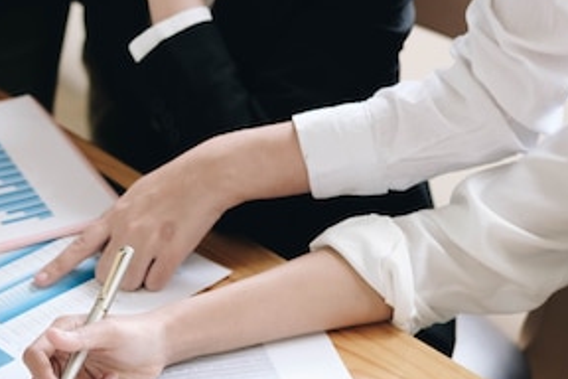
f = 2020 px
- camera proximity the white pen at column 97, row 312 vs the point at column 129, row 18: the white pen at column 97, row 312
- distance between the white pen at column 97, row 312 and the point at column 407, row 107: 28 cm
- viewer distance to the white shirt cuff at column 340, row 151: 143 cm
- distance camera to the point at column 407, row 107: 142 cm
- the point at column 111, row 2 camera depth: 170 cm
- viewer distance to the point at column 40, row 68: 188 cm
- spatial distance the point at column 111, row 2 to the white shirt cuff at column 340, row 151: 34 cm
